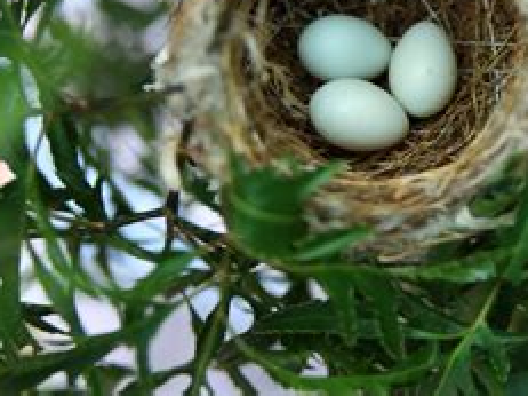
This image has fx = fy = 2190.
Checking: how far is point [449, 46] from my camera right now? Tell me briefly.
Roughly 37 cm from the viewpoint.
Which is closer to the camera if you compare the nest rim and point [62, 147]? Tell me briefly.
Going with point [62, 147].
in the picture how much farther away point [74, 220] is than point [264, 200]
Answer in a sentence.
The gap is 5 cm.
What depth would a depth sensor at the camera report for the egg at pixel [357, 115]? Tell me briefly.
Looks like 36 cm.
